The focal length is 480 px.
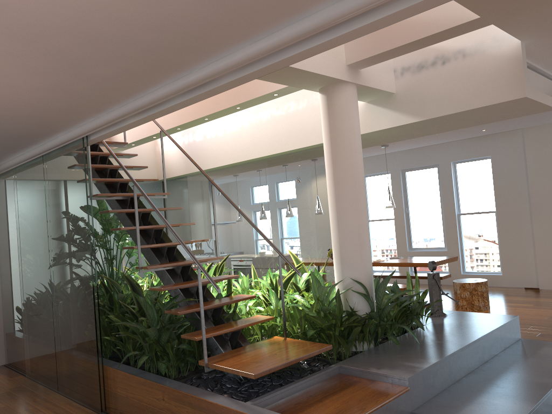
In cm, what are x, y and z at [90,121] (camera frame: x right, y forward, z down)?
(-142, 365, -66)

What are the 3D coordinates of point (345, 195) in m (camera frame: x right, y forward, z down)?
(0.58, 3.98, -0.09)

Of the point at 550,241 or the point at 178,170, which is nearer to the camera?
the point at 178,170

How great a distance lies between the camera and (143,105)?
122 inches

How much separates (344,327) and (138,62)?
246cm

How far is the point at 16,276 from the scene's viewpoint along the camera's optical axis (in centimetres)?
541

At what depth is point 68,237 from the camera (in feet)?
14.0

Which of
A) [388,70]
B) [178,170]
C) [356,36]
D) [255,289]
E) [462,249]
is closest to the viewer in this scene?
[356,36]

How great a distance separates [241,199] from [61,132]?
2746 mm

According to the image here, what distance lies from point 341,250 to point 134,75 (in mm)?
2170

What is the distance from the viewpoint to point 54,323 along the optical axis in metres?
4.55

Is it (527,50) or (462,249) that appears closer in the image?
(527,50)

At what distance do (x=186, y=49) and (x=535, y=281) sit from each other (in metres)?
7.75

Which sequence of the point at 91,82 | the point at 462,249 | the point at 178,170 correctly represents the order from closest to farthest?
the point at 91,82 < the point at 178,170 < the point at 462,249

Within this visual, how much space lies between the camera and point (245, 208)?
20.7 ft

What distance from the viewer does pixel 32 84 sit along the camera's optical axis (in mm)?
2721

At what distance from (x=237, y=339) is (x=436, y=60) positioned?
2929 millimetres

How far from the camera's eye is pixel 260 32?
225cm

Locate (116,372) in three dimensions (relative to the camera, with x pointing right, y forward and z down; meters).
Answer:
(-1.28, 3.84, 1.33)

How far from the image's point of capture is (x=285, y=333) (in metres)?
3.82

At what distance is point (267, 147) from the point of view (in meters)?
5.76

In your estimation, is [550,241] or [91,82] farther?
[550,241]

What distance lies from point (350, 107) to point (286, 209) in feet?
6.63
